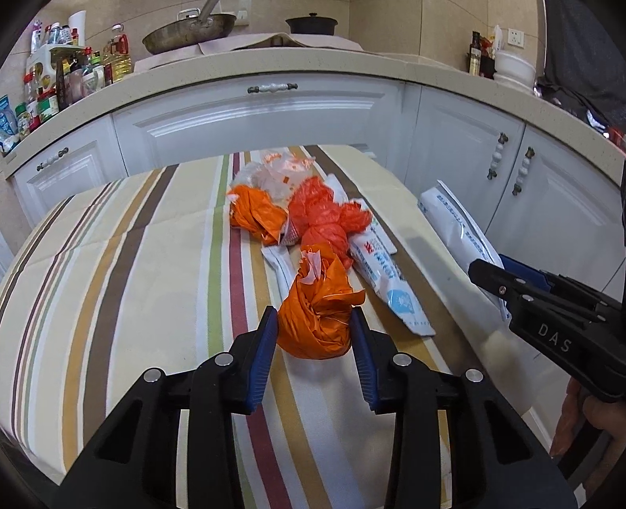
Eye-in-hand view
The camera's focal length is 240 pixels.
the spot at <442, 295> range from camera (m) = 0.193
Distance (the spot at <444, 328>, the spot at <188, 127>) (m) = 0.609
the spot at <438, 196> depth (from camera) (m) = 0.191
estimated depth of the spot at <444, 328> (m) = 0.169
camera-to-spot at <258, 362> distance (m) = 0.080
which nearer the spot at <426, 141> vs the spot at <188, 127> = spot at <188, 127>
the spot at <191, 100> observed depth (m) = 0.422
